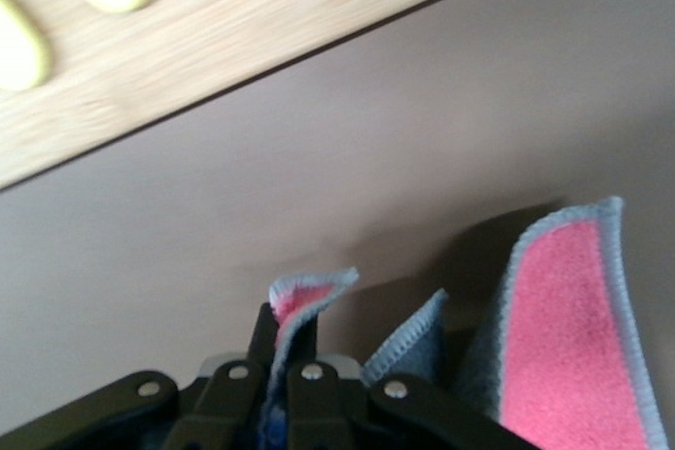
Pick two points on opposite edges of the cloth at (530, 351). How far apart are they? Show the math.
True size ≈ 5.5 cm
Edge pixels: (462, 365), (637, 330)
Size in the image = √((637 − 462)² + (365 − 330)²) = 178 px
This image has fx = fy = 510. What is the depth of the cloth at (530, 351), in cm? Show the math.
Depth = focal length × true size ÷ size in the image = 510 × 5.5 ÷ 178 = 15.8 cm
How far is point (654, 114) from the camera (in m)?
0.15
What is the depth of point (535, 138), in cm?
15.4
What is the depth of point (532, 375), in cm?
15.5
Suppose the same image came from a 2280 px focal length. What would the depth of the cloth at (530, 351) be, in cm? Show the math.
Depth = focal length × true size ÷ size in the image = 2280 × 5.5 ÷ 178 = 70.4 cm
